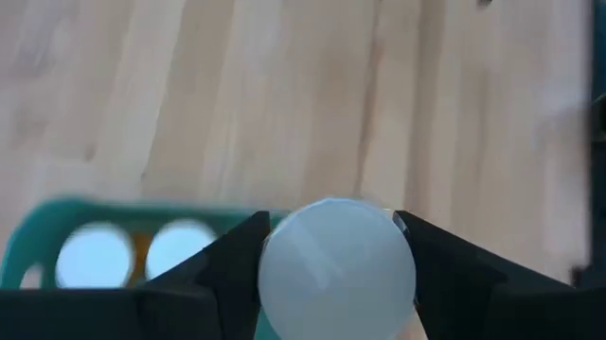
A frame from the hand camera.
How far off are the gripper fingertips from the white cap seen at (338,267)? [centimeters] Digits only.

2.5

